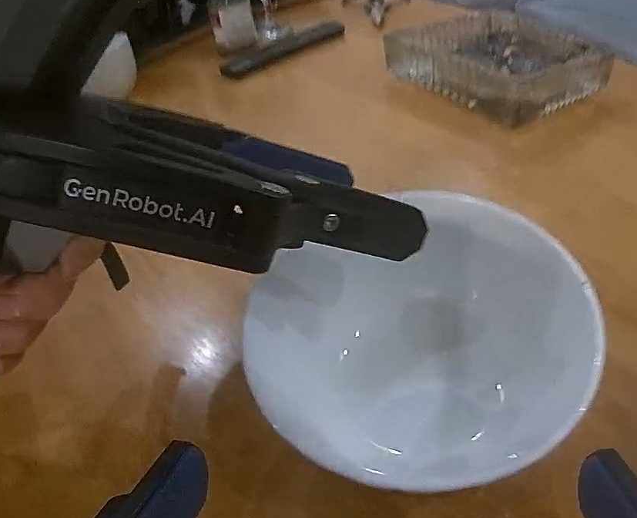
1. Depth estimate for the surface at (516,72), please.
0.379 m
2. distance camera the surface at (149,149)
0.098 m
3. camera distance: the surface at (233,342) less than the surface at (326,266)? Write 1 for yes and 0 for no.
0
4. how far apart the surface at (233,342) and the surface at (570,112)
0.310 m
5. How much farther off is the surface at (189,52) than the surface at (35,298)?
0.420 m
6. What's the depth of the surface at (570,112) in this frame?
0.334 m
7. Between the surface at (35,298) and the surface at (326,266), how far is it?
0.109 m
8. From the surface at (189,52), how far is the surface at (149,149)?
0.536 m
